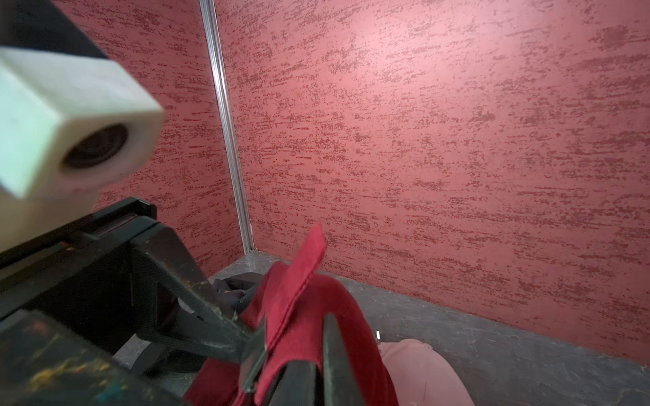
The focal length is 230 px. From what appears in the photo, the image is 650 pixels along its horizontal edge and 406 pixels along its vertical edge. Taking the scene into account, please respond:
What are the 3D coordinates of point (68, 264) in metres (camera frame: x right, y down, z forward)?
(-0.099, 0.024, 0.090)

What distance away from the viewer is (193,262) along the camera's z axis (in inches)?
4.75

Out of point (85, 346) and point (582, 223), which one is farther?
point (582, 223)

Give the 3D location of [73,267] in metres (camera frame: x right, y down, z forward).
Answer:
(-0.097, 0.025, 0.089)

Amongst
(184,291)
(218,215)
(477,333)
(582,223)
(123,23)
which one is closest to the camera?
(184,291)

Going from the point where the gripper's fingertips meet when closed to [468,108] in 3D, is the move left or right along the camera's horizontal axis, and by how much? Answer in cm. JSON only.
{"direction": "right", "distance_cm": 30.9}

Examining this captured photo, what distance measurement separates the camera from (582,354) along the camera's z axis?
0.47 meters

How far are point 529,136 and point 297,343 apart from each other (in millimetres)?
574

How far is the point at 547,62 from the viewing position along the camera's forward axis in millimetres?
403

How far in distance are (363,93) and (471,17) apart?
246 mm

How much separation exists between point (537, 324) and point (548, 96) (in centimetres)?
45.9

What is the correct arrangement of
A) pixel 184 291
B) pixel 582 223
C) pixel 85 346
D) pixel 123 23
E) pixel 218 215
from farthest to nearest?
1. pixel 218 215
2. pixel 123 23
3. pixel 582 223
4. pixel 184 291
5. pixel 85 346

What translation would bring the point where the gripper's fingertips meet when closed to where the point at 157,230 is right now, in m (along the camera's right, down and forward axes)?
(-0.087, -0.035, 0.025)

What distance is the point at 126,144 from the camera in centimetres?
7.4

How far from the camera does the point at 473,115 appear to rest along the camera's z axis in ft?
1.57

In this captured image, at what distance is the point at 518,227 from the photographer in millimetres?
489

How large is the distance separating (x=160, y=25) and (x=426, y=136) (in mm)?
845

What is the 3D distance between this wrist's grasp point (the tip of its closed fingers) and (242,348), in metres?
0.05

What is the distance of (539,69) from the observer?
41.0cm

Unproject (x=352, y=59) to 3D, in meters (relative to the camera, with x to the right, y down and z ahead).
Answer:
(0.082, -0.331, 0.582)

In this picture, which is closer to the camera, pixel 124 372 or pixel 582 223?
pixel 124 372

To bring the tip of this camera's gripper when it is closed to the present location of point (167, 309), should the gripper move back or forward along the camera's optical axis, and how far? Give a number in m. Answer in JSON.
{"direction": "forward", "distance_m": 0.035}

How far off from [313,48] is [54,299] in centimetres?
69.8

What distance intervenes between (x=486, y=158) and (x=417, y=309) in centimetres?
39.9

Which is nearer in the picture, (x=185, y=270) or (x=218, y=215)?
(x=185, y=270)

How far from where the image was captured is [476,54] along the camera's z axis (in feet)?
1.47

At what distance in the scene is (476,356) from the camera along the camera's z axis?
0.49 meters
